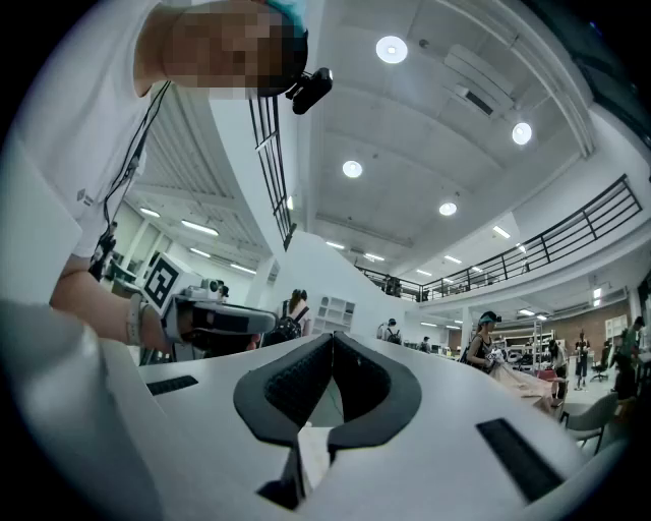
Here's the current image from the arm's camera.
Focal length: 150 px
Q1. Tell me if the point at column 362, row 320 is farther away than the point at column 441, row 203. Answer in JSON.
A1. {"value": false}

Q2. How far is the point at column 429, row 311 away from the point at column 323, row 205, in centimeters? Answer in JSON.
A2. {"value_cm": 621}

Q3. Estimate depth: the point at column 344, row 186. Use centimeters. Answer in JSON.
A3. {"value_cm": 534}

